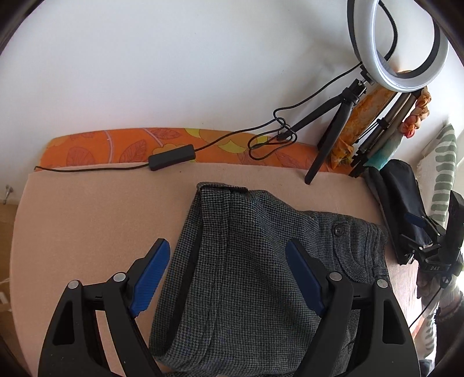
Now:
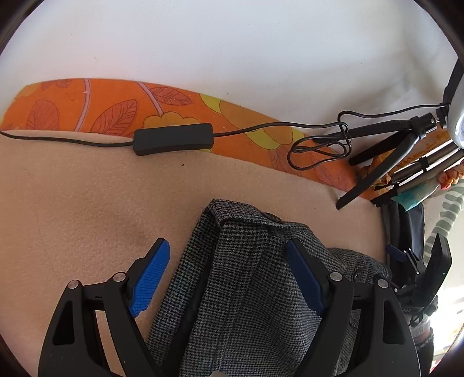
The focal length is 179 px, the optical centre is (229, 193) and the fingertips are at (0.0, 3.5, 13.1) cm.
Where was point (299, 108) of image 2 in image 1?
[254, 119]
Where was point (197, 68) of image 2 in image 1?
[178, 112]
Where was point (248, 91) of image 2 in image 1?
[214, 118]
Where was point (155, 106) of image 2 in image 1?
[157, 141]
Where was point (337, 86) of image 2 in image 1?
[273, 93]
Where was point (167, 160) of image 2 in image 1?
[170, 170]
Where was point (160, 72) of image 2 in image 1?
[156, 119]
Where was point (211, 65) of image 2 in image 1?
[186, 108]
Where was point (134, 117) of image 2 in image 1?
[145, 150]
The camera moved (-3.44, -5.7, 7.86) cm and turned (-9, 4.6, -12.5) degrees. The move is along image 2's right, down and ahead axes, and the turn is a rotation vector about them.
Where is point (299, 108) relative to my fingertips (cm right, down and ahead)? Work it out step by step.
In image 1: (254, 119)
Lens distortion: too large to triangulate
Depth ≈ 19.4 cm
Right of the camera ≈ 8.8 cm
Down from the camera ≈ -10.6 cm
Offset = (right, down, depth) - fingertips = (8.8, -10.6, 19.4) - (0.0, 3.5, 13.1) = (8.8, -14.1, 6.3) cm
Between the fingers? no
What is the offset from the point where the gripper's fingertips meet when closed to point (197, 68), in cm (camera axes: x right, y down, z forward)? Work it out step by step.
In image 1: (178, 112)
Lens distortion: noticeable, but triangulation still works here
With the camera's turn undone = (178, 112) rotated by (9, -4.6, 12.5) degrees = (181, 60)
Disparity in x = 181 - 197 = -16 px
Pixels from centre = 181 - 229 = -48 px
Depth = (focal length * move right - pixels from centre * move ahead) / disparity = (179 * (-3.44) - (-48) * 7.86) / (-16) = (-615.76 - (-377.28)) / (-16) = -238.48 / (-16) = 14.9 cm
Right of the camera ≈ -3.3 cm
Down from the camera ≈ -12.8 cm
Offset = (right, down, depth) - fingertips = (-3.3, -12.8, 14.9) - (0.0, 3.5, 13.1) = (-3.3, -16.3, 1.8) cm
Between the fingers? no
